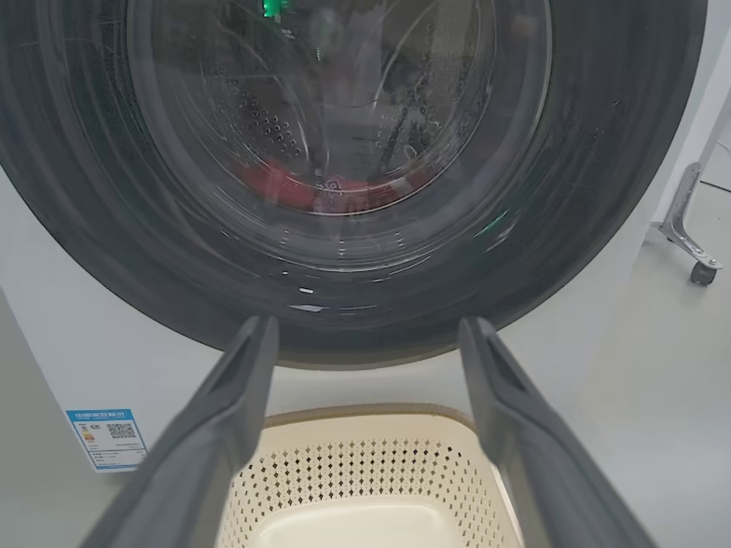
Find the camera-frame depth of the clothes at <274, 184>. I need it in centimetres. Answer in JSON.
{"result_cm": 41.3}
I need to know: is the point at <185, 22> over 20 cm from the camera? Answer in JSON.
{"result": true}
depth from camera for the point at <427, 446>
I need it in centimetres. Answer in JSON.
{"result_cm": 48.9}
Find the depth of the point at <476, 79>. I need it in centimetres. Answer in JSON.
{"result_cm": 35.2}
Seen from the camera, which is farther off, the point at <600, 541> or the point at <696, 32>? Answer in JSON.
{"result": "point at <696, 32>"}
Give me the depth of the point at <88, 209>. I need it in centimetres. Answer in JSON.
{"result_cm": 30.9}
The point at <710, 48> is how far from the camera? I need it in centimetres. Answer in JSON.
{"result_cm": 31.3}
